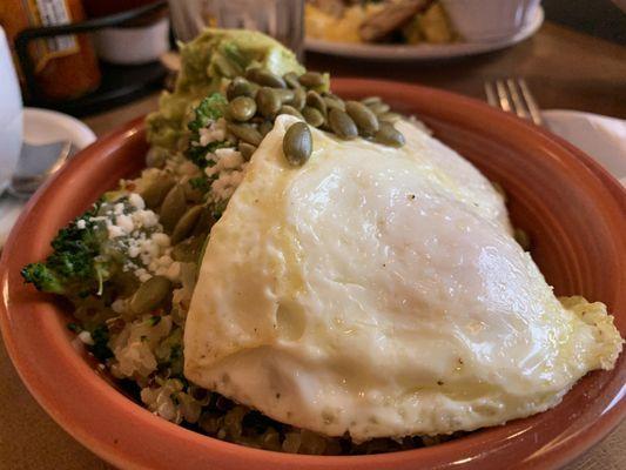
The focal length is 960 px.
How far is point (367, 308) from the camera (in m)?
0.256
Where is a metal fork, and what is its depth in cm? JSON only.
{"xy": [513, 99], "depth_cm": 42.6}
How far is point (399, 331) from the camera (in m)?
0.255
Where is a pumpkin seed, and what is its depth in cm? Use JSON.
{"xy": [173, 207], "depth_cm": 30.6}
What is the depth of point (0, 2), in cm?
41.6
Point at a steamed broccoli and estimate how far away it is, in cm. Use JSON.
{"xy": [72, 260], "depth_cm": 28.7}
